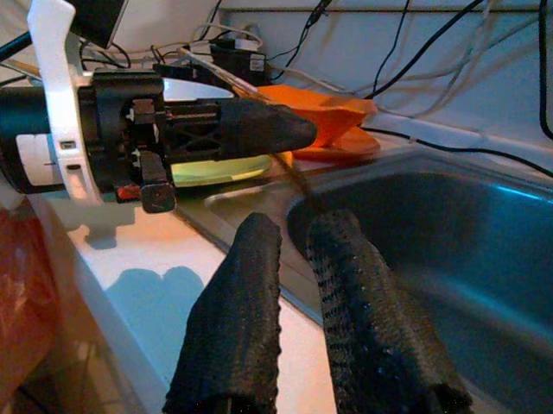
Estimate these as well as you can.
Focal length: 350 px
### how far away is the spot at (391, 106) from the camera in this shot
59 cm

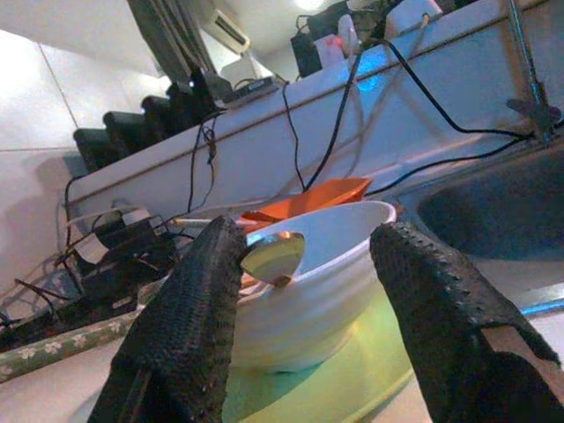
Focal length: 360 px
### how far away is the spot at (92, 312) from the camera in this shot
45 cm

